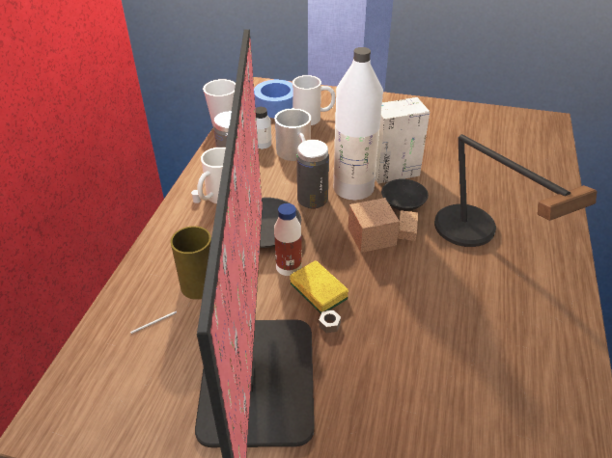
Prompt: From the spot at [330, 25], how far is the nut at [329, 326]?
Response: approx. 54.7 inches

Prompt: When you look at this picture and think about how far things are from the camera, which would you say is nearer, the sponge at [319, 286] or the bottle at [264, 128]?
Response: the sponge

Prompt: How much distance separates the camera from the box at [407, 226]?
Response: approx. 44.2 inches

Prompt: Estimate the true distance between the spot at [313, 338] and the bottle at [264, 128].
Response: approx. 22.1 inches

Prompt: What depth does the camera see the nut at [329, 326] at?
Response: approx. 37.5 inches

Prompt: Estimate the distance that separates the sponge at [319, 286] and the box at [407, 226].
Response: approx. 9.3 inches

